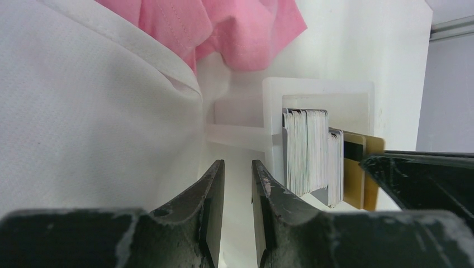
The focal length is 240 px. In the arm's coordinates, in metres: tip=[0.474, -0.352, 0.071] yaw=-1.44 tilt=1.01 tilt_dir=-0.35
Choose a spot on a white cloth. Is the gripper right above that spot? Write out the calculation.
White cloth: pixel (103, 132)
Where the gripper would land: (198, 156)
Offset right in the image: about -0.073 m
Offset up in the image: about 0.021 m
Image right, in the arm's axes = (cos(yaw), sin(yaw)) = (cos(-1.44), sin(-1.44)) = (0.130, -0.991)
Image up, in the arm's axes = (-sin(yaw), cos(yaw)) = (0.991, 0.130)
Move = offset right * image right + offset up * image up = -0.073 * (0.130, -0.991) + 0.021 * (0.991, 0.130) = (0.011, 0.075) m
Target = tip + move = (0.474, -0.352) + (0.011, 0.075) = (0.485, -0.277) m
Distance to move = sqrt(0.011^2 + 0.075^2) = 0.076 m
Lined up (within 0.02 m)? 0.076 >= 0.02, so no
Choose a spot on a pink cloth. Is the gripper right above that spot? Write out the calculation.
Pink cloth: pixel (246, 29)
Where the gripper would land: (198, 156)
Offset right in the image: about 0.015 m
Offset up in the image: about 0.089 m
Image right, in the arm's axes = (cos(yaw), sin(yaw)) = (cos(-1.44), sin(-1.44)) = (0.130, -0.991)
Image up, in the arm's axes = (-sin(yaw), cos(yaw)) = (0.991, 0.130)
Move = offset right * image right + offset up * image up = 0.015 * (0.130, -0.991) + 0.089 * (0.991, 0.130) = (0.090, -0.003) m
Target = tip + move = (0.474, -0.352) + (0.090, -0.003) = (0.564, -0.355) m
Distance to move = sqrt(0.090^2 + (-0.003)^2) = 0.090 m
Lined up (within 0.02 m)? 0.090 >= 0.02, so no
